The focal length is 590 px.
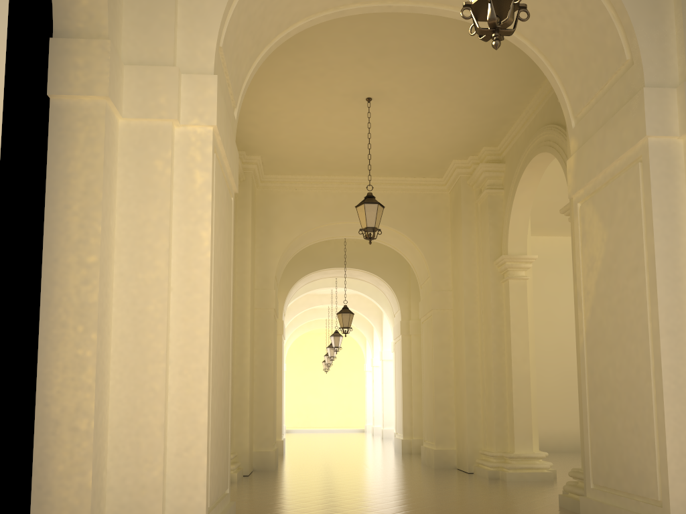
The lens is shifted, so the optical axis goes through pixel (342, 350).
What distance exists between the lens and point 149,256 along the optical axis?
4459 mm

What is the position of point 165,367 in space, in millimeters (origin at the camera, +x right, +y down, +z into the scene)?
(-1328, 129, 4379)

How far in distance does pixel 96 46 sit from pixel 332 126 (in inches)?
284

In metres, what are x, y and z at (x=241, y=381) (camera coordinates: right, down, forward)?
(-2.07, 0.62, 11.95)

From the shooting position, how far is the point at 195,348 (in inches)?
177

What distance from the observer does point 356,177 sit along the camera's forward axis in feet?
43.8

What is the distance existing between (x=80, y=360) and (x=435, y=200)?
35.9 feet

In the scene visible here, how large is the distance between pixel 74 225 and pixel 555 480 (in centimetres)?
944

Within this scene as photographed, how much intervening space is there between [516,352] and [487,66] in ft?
16.5

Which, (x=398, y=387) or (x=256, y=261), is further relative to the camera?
(x=398, y=387)

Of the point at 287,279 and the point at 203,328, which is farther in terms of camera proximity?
the point at 287,279

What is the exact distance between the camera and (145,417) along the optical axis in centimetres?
434

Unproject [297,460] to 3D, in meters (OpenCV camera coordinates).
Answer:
(-1.17, 2.86, 15.21)

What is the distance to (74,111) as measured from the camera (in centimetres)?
423

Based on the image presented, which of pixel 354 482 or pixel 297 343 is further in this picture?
pixel 297 343

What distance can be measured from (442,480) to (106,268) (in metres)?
8.03

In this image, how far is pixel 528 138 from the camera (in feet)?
34.5

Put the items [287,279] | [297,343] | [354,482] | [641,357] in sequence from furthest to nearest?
1. [297,343]
2. [287,279]
3. [354,482]
4. [641,357]

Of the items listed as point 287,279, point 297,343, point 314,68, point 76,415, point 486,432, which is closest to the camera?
point 76,415

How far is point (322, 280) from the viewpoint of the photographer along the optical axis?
23.2 m

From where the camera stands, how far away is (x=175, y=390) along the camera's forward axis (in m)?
4.47

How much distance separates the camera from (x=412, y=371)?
57.9 ft

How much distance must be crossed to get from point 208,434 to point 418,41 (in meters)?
6.81
